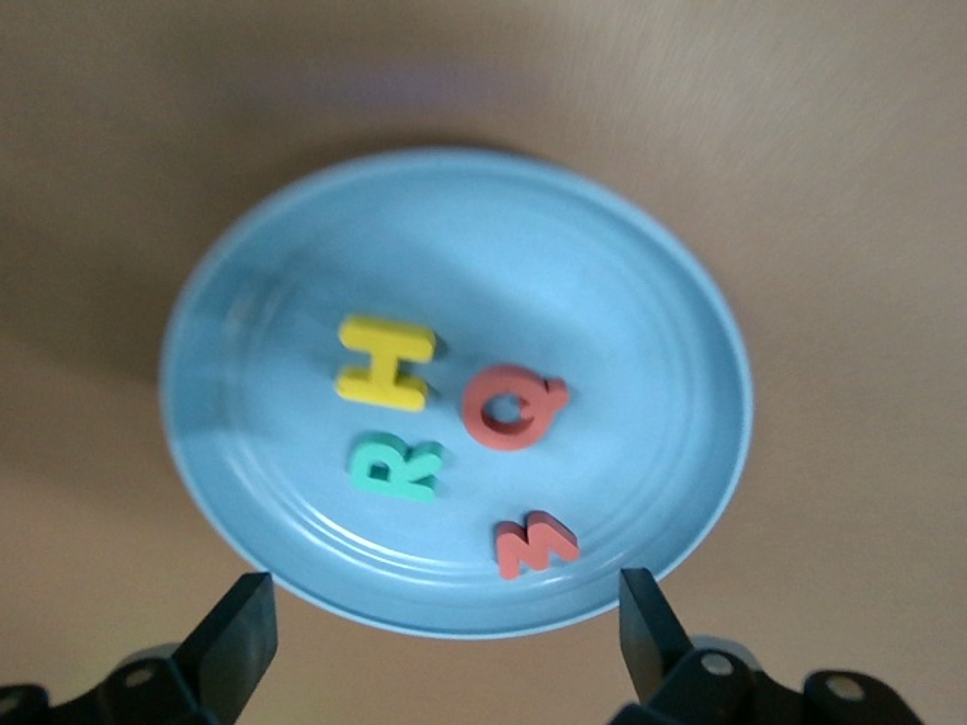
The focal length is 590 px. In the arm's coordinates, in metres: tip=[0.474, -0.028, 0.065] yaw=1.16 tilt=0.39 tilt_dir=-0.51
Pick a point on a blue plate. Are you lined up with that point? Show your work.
Blue plate: at (535, 271)
Spot straight below the gripper: (463, 439)
Offset right in the picture: about 0.025 m
Offset up in the picture: about 0.067 m
Picture right, in the arm's axes = (cos(yaw), sin(yaw)) = (cos(1.16), sin(1.16)) = (0.399, 0.917)
Picture up, in the arm's axes = (-sin(yaw), cos(yaw)) = (-0.917, 0.399)
Move = offset right * picture right + offset up * picture up = 0.025 * (0.399, 0.917) + 0.067 * (-0.917, 0.399) = (-0.051, 0.050) m
Target = tip + move = (0.474, -0.028) + (-0.051, 0.050) = (0.423, 0.022) m
Distance to move = sqrt((-0.051)^2 + 0.050^2) = 0.071 m
Lined up (within 0.02 m)? 0.071 >= 0.02, so no
